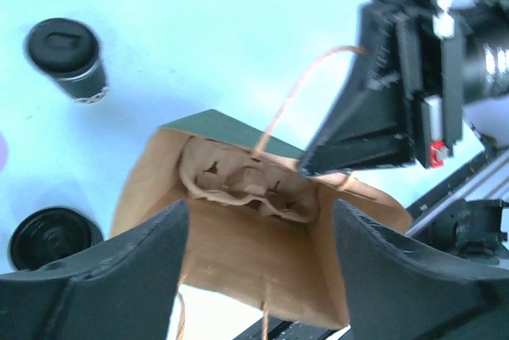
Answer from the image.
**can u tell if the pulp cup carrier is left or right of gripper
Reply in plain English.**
Aligning the TCP with the pulp cup carrier requires a shift to the left.

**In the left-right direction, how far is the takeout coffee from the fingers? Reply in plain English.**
Measured sideways from the fingers, the position of the takeout coffee is 25.5 cm to the left.

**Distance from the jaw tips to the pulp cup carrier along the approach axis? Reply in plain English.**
Along the gripper's pointing direction, the pulp cup carrier lies ahead of the fingertips by 18.3 cm.

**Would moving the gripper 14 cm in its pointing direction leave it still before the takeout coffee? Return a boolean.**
true

